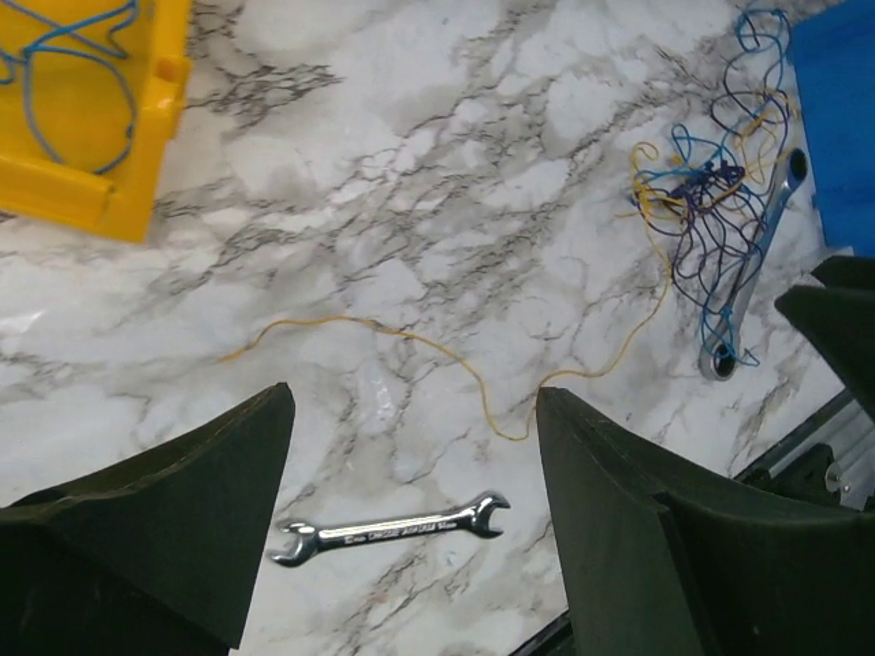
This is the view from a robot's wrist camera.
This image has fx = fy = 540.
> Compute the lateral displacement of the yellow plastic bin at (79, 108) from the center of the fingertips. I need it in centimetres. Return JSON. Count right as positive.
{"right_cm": -15.2}
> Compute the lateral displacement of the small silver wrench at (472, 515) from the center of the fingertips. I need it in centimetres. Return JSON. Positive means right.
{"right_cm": 2.6}
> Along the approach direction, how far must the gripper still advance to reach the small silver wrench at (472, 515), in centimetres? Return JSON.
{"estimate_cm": 4.6}
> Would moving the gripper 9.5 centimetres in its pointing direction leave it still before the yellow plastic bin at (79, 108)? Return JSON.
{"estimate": true}
